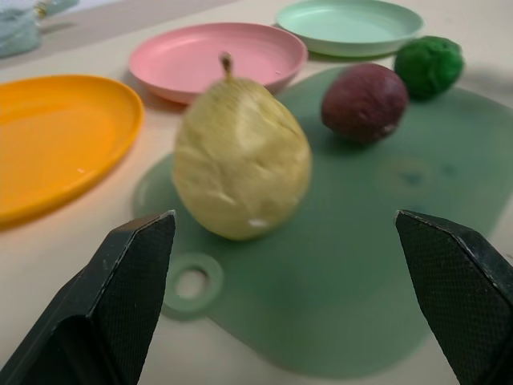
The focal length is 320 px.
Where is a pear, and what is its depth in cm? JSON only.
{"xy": [241, 160], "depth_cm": 13.9}
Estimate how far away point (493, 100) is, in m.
0.298
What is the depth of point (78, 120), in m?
0.292
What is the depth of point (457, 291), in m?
0.071
